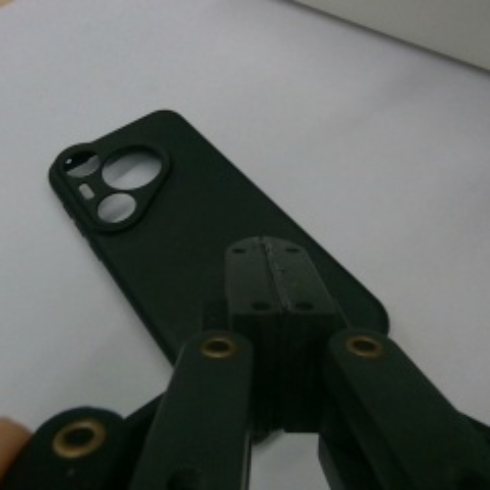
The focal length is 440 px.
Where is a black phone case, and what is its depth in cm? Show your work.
Position in the image: (203, 209)
Edges: (145, 325), (267, 196)
Apparent span = sqrt((267 - 145)**2 + (325 - 196)**2) = 178 px
True span ~ 7.9 cm
Distance from the camera = focal length * true span / apparent span = 440 * 7.9 / 178 = 19.5 cm
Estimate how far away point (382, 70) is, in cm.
26.9
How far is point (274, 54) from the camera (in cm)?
28.4
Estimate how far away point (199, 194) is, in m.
0.21
